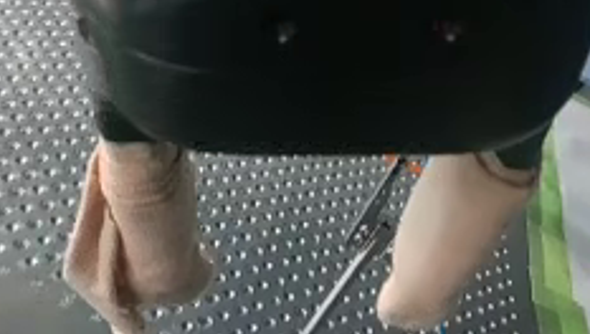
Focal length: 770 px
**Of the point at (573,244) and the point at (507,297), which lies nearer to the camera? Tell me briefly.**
That's the point at (507,297).

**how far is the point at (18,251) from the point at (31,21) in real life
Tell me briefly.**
I'd say 10.1 in.

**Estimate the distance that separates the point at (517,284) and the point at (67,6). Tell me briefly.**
17.7 in or so.

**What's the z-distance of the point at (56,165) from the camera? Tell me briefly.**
The point at (56,165) sits about 20.3 in away.

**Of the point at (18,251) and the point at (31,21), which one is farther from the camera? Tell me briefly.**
The point at (31,21).

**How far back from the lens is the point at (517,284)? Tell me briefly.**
It's about 25.1 in away.

